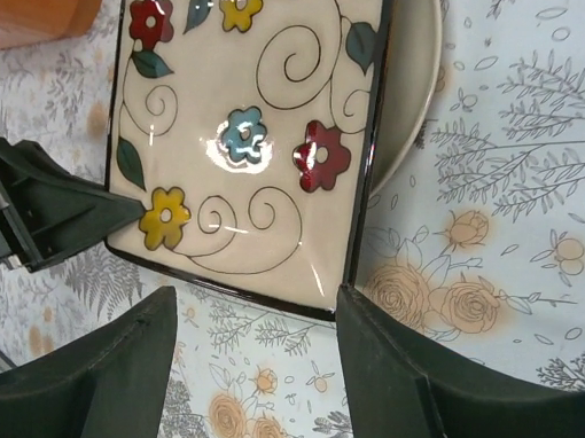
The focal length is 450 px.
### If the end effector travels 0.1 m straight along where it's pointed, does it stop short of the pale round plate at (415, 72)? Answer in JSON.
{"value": true}

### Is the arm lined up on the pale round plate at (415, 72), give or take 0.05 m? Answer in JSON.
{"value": false}

